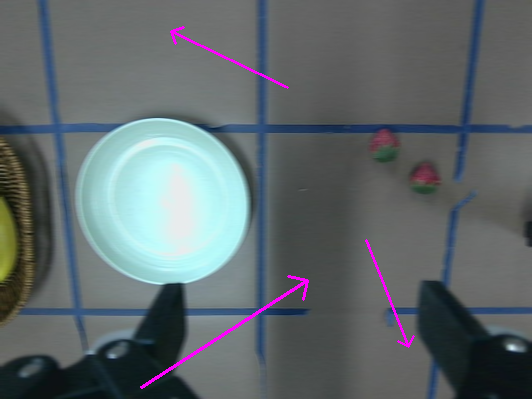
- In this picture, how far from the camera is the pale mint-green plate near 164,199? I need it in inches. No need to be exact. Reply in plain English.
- The pale mint-green plate near 164,199 sits about 18 inches away.
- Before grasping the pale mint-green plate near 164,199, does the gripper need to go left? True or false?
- True.
